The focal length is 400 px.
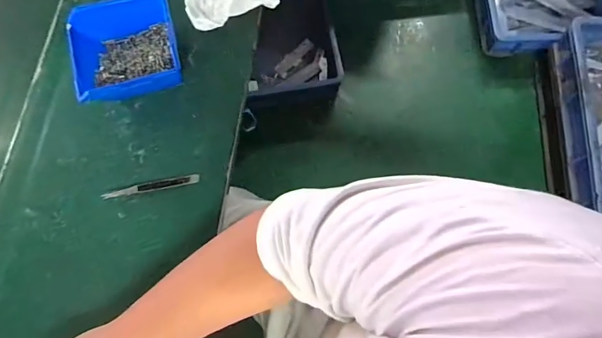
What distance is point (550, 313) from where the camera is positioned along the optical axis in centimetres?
17.2

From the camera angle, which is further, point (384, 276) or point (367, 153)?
point (367, 153)

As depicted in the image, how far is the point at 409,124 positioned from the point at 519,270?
1218mm

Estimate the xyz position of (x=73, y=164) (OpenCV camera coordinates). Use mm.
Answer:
(-288, -6, 514)

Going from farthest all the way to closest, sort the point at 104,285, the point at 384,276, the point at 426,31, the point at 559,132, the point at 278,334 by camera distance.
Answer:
1. the point at 426,31
2. the point at 559,132
3. the point at 278,334
4. the point at 104,285
5. the point at 384,276

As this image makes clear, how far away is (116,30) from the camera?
545mm

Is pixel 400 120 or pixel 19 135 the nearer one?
pixel 19 135

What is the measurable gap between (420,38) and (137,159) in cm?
111.6

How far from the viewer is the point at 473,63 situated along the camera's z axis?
131.2 centimetres

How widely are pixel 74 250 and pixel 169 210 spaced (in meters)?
0.119

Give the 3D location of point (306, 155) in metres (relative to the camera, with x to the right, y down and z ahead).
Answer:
(0.020, -0.050, 1.385)

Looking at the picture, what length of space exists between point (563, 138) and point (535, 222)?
1.201 m

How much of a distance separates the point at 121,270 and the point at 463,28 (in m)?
1.258

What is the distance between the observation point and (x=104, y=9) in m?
0.523

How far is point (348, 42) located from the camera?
1329mm

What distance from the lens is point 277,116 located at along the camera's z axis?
1378mm

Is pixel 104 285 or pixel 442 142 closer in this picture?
pixel 104 285

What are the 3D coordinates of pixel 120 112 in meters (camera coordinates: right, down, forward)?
(-0.239, -0.076, 0.533)

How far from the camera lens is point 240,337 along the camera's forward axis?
0.718 metres

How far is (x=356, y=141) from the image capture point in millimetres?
1364

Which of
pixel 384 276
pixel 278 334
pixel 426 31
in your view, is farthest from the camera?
pixel 426 31

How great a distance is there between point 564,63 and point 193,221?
1186mm

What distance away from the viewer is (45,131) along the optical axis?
1.729 ft
